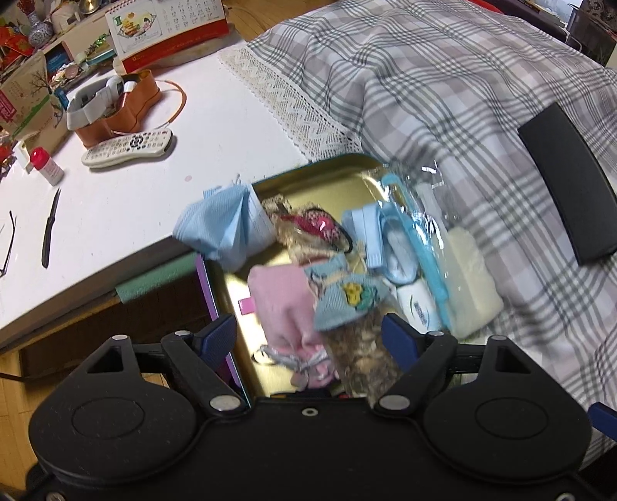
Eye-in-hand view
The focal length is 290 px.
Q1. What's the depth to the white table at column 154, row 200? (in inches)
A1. around 13.0 in

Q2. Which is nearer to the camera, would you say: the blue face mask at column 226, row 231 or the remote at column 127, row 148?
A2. the blue face mask

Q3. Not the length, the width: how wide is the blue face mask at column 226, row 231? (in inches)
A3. around 2.7 in

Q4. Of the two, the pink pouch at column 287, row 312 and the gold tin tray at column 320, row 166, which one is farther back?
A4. the gold tin tray

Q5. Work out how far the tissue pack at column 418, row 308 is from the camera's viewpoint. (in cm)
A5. around 22.8 cm

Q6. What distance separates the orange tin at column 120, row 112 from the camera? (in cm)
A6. around 34.1 cm

